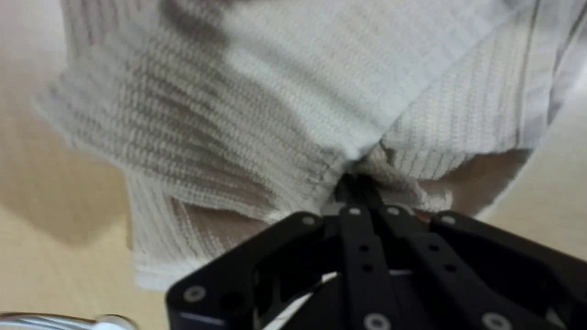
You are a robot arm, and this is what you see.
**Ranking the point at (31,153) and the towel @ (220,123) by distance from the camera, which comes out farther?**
The point at (31,153)

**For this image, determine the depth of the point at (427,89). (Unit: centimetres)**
15.3 centimetres

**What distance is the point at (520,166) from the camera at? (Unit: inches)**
6.4 inches

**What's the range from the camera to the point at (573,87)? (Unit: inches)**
5.9 inches

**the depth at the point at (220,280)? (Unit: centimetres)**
9.0 centimetres

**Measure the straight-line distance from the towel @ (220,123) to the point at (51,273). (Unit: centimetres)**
17.0 centimetres

